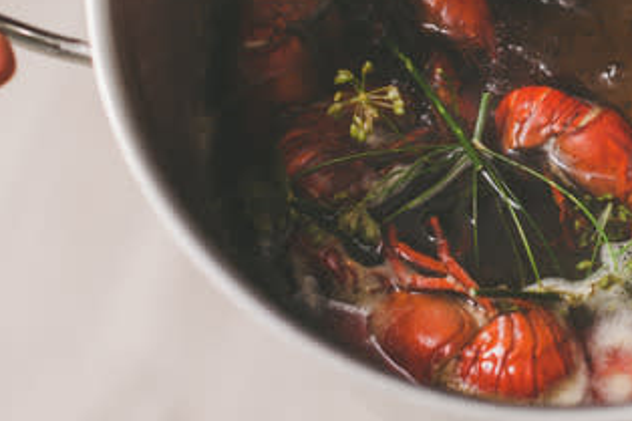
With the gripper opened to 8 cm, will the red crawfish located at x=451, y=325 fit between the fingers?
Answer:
yes
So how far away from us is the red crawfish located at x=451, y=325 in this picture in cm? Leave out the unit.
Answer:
46.0
